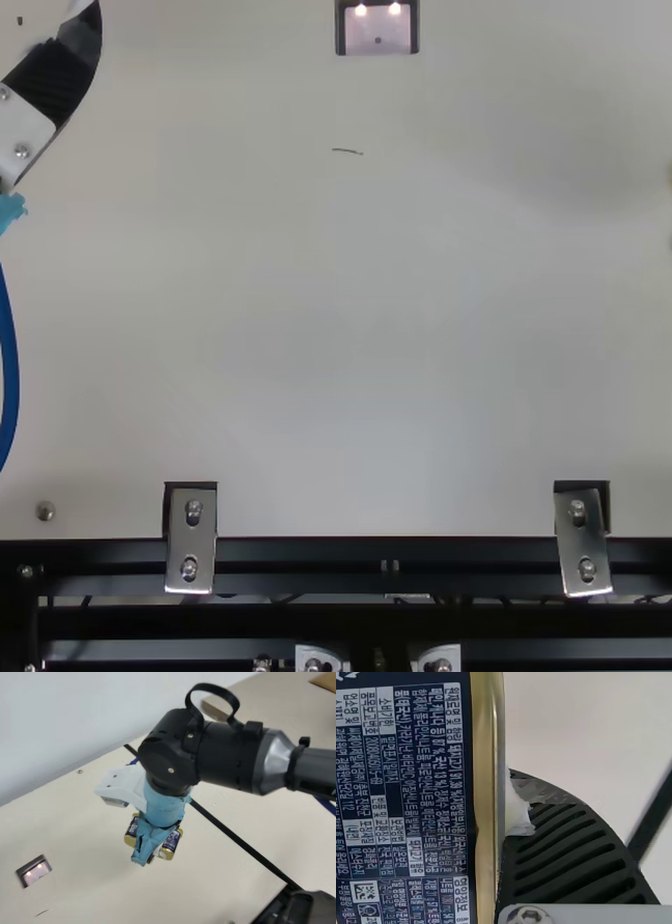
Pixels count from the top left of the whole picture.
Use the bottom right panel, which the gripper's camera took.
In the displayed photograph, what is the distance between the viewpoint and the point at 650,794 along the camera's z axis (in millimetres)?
293

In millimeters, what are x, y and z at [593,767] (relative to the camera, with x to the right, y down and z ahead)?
(57, -20, 276)

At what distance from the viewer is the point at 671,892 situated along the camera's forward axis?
1.043ft

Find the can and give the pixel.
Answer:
[390,799]

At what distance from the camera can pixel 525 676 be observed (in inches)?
9.70

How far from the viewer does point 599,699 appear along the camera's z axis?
26.3 centimetres

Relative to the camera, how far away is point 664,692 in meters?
0.273

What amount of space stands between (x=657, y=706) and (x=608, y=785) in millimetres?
59

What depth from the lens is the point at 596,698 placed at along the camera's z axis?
26.2 centimetres

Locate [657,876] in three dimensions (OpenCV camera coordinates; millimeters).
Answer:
(108, 56, 314)

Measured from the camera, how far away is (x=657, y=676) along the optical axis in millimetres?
269

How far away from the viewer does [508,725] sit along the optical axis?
0.828ft

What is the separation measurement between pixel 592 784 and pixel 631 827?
0.044 m
